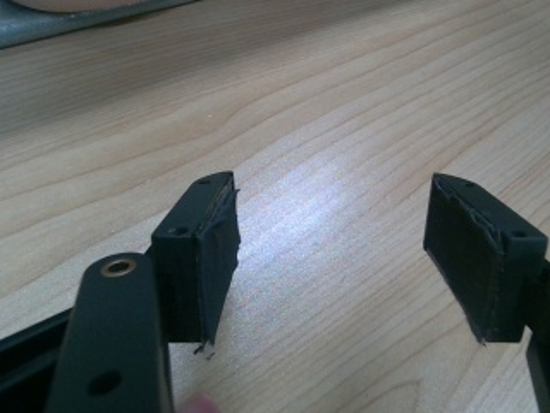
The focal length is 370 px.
**Can you estimate how far the tabletop @ (332, 110) is from the surface at (268, 148)? Roughly is fine.**
about 4 centimeters

**I'd like the distance from the camera to the tabletop @ (332, 110). Roughly is fine.**
about 17 centimeters

**the surface at (50, 90) or the surface at (134, 269) nearer to camera**
the surface at (134, 269)

**How distant is the surface at (134, 269) from the surface at (268, 388)? Roughly is fine.**
about 6 centimeters

**Estimate the extra distance from the camera to the surface at (363, 43) compared with the surface at (404, 236). Roughly is fine.**
about 5 centimeters

**I'd like the distance from the camera to the surface at (268, 148). Roughly is fine.**
about 16 centimeters

**Depth to the surface at (268, 388), please. Roughly is fine.**
about 12 centimeters

